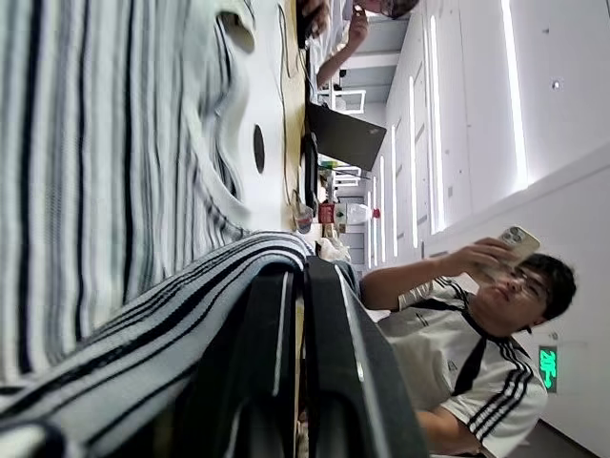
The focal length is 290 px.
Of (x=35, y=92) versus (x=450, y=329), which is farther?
(x=450, y=329)

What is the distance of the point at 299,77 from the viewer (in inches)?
26.00

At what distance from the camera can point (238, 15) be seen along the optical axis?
19.3cm

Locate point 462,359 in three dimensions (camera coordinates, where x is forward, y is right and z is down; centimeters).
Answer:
(82.1, 45.3, 31.9)

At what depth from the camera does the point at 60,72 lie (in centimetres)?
8.8

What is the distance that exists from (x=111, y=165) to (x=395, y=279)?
2.761 ft

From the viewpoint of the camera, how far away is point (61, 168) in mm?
89

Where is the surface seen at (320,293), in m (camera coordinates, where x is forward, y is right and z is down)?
(0.071, 0.004, 0.011)

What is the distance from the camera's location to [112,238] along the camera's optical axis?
108 mm

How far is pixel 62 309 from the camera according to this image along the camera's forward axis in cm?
8.8

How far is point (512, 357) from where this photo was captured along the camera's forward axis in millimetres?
817

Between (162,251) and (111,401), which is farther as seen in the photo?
(162,251)

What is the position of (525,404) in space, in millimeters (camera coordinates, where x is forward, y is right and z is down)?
(730, 566, 400)

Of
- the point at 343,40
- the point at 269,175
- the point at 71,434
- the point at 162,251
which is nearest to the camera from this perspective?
the point at 71,434

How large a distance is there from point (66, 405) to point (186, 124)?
0.131 metres

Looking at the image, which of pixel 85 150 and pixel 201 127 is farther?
pixel 201 127

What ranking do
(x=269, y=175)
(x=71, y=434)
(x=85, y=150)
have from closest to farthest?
(x=71, y=434) → (x=85, y=150) → (x=269, y=175)

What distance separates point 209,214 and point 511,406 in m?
0.901

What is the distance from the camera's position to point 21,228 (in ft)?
0.257

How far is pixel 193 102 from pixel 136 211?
7.6cm

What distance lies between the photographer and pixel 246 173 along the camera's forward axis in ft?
0.902

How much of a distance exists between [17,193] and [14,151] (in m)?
0.011

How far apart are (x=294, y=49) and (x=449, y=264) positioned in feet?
2.076
